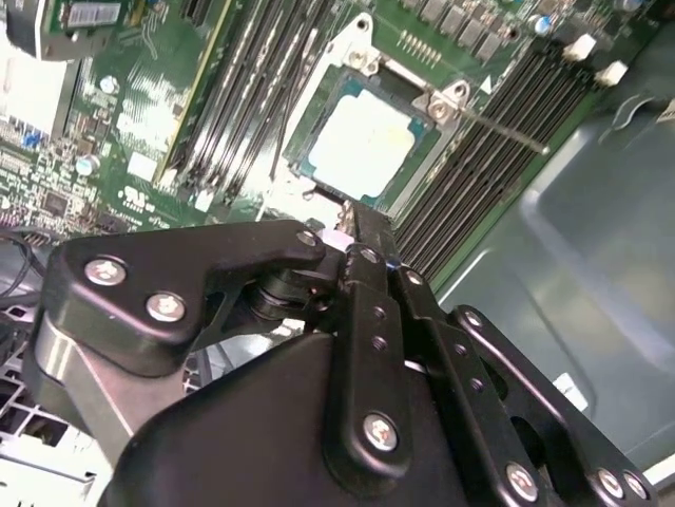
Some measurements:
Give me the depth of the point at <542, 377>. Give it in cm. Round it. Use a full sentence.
Seen from the camera, the point at <542, 377> lies at a depth of 11 cm.
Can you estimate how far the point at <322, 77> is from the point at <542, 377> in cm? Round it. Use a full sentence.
Between the point at <542, 377> and the point at <322, 77>, the distance is 16 cm.
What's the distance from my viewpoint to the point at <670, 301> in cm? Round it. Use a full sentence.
The point at <670, 301> is at a depth of 14 cm.
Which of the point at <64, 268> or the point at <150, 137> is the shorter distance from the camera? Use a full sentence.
In the depth comparison of the point at <64, 268> and the point at <150, 137>, the closer one is the point at <64, 268>.
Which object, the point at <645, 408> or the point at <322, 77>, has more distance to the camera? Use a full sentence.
Out of the point at <645, 408> and the point at <322, 77>, the one further from the camera is the point at <322, 77>.
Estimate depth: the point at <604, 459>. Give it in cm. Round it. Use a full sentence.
From where the picture was taken, the point at <604, 459> is about 9 cm away.
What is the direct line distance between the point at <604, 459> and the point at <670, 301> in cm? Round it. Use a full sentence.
The point at <604, 459> and the point at <670, 301> are 8 cm apart.
